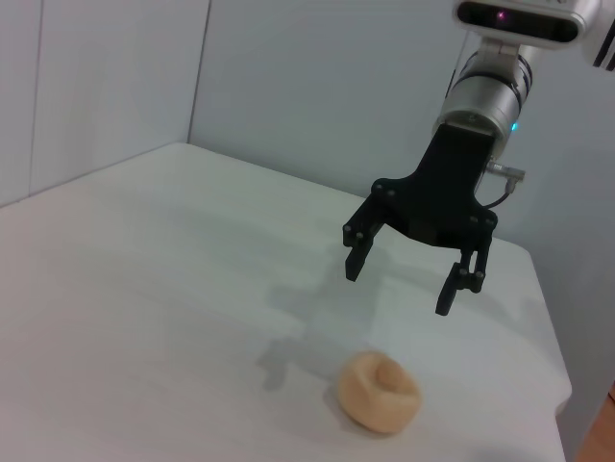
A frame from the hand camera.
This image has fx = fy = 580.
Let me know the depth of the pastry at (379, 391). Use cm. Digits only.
41.1
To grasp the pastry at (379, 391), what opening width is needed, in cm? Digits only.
6.1
